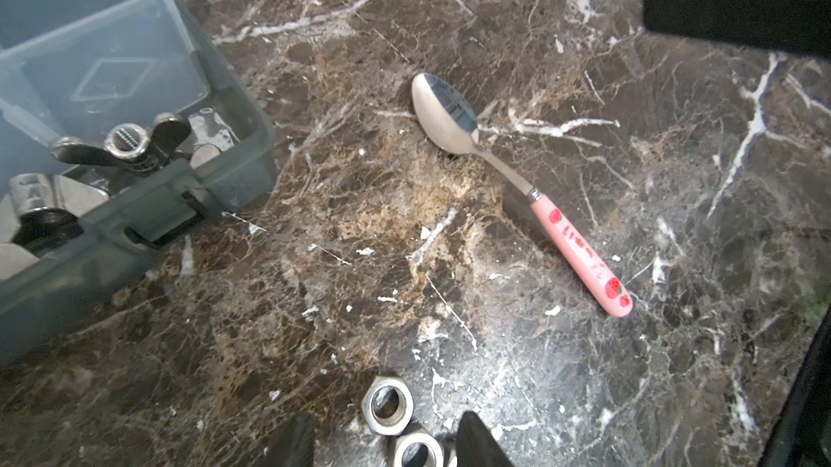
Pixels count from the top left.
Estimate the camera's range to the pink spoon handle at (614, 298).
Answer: 17.6 centimeters
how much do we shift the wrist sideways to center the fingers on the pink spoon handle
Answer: 13.3 centimeters right
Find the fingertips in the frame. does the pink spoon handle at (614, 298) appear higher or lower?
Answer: higher
